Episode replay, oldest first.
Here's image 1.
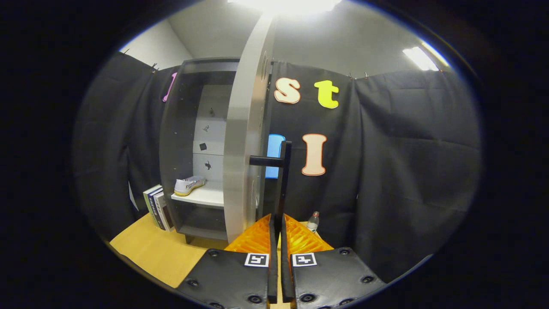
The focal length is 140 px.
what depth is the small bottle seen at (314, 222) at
375 mm
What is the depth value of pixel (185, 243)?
264 mm
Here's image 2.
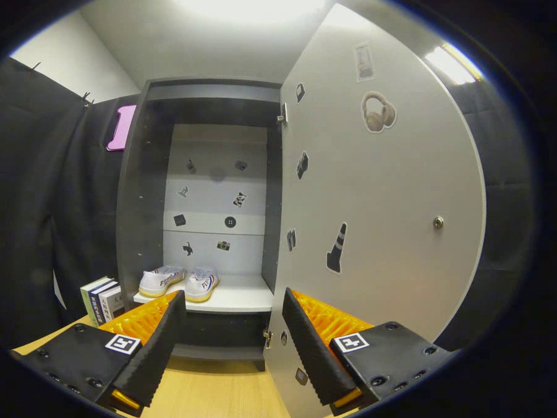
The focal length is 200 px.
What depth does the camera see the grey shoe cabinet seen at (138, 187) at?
398 mm
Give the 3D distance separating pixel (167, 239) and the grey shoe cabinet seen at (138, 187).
293 mm
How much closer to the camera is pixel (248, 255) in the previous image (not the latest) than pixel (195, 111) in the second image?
460 mm
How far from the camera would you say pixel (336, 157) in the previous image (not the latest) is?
516 mm
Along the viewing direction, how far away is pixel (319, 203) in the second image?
272 mm
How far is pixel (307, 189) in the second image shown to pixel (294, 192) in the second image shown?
53 mm
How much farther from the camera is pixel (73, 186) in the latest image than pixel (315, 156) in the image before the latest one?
142 mm
